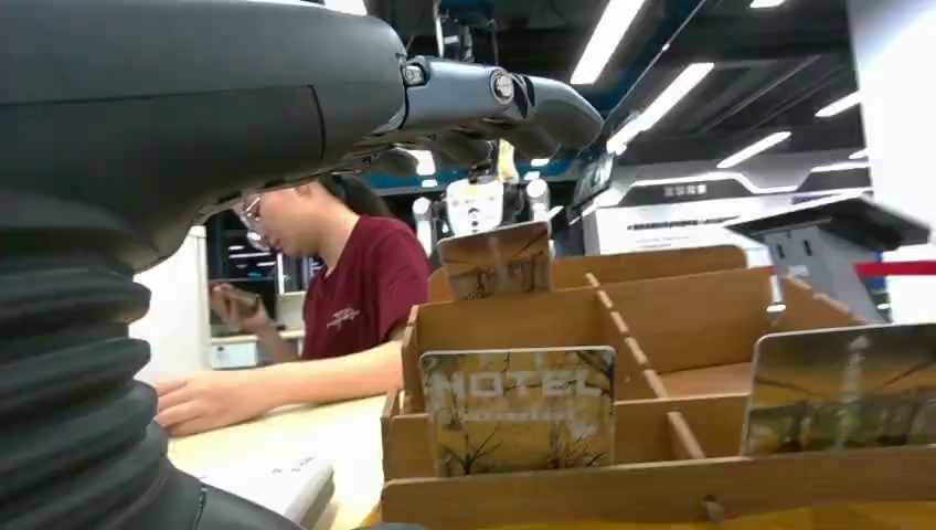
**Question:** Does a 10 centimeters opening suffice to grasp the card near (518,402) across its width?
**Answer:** Yes.

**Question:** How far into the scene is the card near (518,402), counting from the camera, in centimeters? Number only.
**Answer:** 12.8

